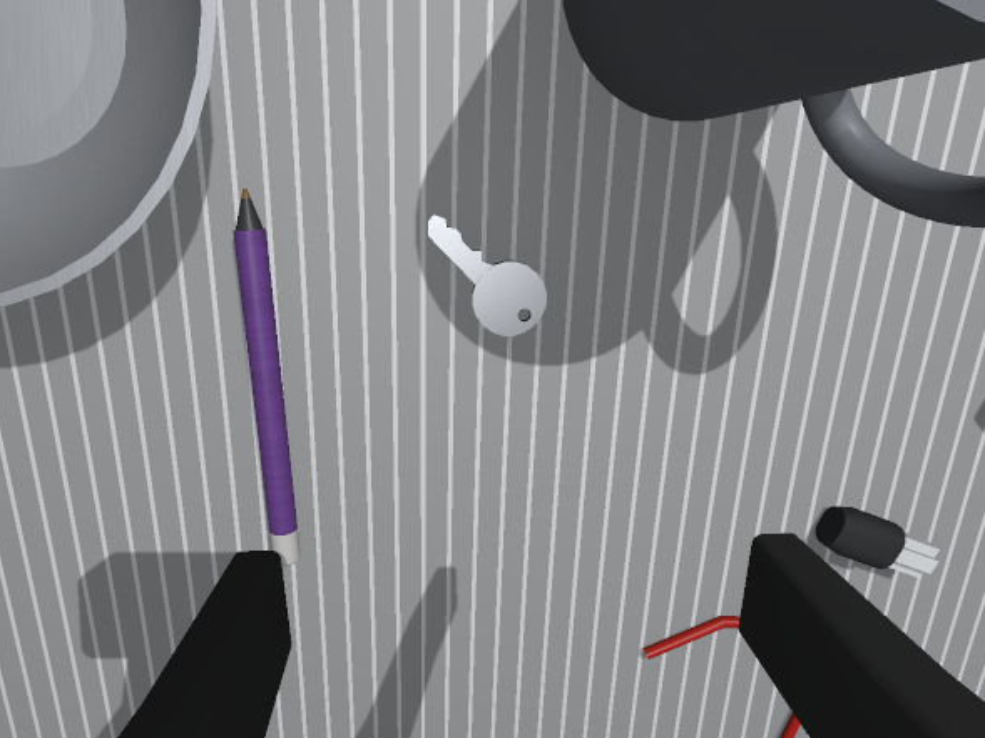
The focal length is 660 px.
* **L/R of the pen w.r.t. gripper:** Left
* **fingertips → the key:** 0.119 meters
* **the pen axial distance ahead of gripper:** 0.110 meters
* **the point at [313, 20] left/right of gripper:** Left
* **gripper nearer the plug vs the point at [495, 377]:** The point at [495, 377]
